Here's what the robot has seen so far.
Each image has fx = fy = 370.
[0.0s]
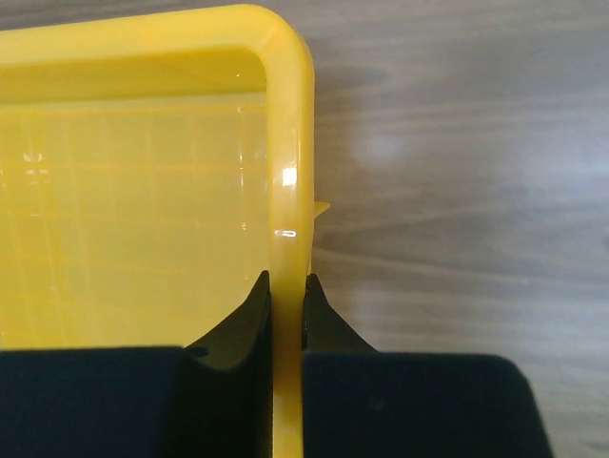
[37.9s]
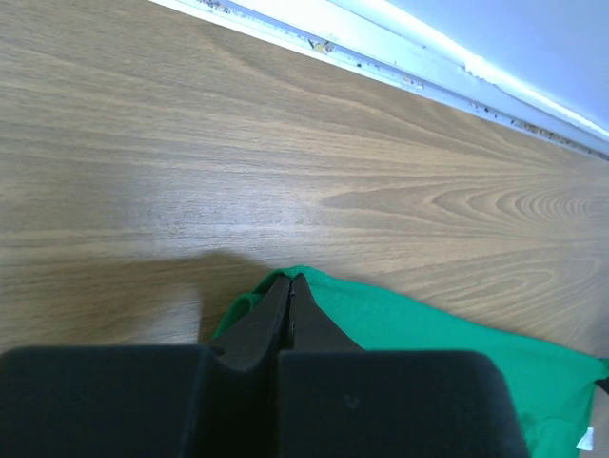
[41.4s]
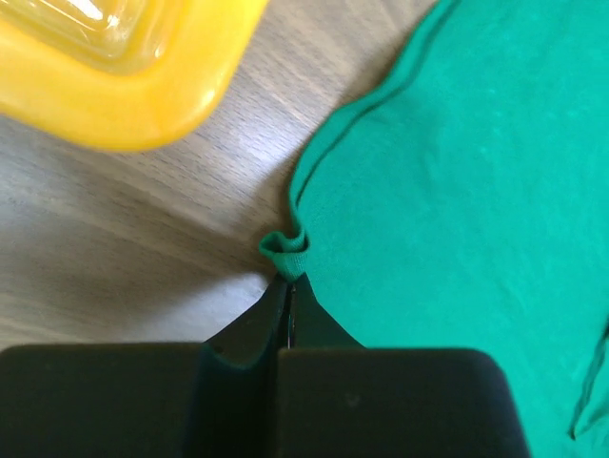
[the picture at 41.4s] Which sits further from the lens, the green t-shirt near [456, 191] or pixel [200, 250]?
green t-shirt near [456, 191]
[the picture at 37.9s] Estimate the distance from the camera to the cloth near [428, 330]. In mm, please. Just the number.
260
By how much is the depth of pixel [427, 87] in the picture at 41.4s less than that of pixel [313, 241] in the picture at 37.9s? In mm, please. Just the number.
38
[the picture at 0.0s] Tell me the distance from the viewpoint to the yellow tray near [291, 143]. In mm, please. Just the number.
112
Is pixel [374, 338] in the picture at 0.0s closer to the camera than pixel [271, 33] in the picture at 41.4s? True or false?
false
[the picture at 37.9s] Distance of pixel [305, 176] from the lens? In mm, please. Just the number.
188
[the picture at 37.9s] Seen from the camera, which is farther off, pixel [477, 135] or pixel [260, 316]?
pixel [477, 135]
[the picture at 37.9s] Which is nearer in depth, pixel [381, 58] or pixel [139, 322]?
pixel [139, 322]
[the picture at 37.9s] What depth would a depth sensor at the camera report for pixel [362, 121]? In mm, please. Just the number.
209
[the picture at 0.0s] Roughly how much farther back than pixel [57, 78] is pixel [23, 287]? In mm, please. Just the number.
80
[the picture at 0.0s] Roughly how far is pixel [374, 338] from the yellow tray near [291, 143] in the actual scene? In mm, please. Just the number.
114
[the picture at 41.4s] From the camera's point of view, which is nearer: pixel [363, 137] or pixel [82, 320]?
pixel [82, 320]
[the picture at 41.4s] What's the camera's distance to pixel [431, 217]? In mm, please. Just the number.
188
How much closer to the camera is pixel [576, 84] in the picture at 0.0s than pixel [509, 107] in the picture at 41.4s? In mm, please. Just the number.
44
